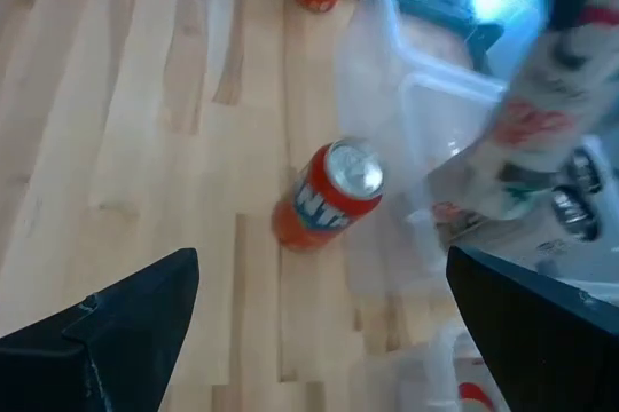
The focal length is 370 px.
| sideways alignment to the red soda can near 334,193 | Right 2 centimeters. |
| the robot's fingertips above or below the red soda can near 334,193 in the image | Below. |
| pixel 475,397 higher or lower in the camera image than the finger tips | Lower. |
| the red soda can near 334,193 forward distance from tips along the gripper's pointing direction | 17 centimeters. |
